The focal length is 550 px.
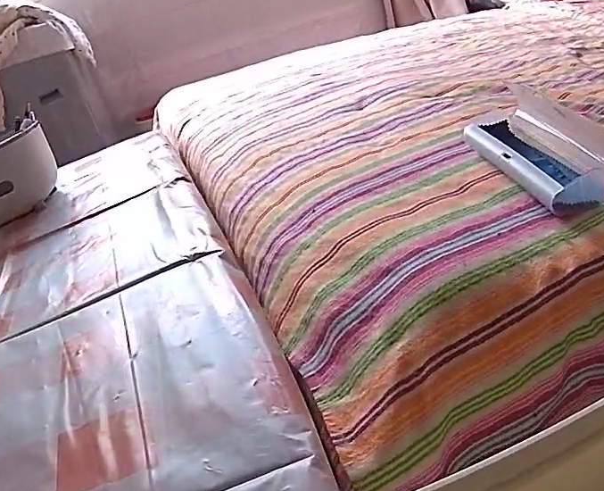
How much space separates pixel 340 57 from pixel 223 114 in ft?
1.226

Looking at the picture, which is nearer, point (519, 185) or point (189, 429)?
point (189, 429)

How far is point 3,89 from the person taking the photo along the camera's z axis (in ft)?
6.063

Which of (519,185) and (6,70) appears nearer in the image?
(519,185)

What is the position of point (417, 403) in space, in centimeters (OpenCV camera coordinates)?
(6.2, 7.7, 27.3)

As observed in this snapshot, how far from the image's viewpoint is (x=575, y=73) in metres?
0.692

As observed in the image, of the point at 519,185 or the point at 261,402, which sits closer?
the point at 261,402

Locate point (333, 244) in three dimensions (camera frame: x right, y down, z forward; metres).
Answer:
(0.023, -0.001, 0.399)

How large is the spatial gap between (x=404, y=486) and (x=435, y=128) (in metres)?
0.393

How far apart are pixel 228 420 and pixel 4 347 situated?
0.242m

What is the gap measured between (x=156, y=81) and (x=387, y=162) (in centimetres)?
233.5

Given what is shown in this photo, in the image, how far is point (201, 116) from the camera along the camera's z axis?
103.8 centimetres

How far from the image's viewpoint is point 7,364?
14.18 inches

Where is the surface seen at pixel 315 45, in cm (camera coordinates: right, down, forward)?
(12.1, -105.1, 276.6)

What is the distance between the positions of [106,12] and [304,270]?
97.53 inches

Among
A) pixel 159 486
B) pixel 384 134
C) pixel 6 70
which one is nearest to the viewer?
pixel 159 486

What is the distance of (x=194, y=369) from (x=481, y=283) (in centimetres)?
17.3

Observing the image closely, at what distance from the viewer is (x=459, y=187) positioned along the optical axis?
42.1cm

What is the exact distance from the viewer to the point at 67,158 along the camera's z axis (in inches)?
79.46

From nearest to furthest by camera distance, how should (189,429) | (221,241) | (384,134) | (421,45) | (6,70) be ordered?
(189,429) → (221,241) → (384,134) → (421,45) → (6,70)

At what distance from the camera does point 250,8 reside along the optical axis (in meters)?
2.611

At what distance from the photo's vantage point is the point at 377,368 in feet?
0.966

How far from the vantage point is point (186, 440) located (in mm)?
247
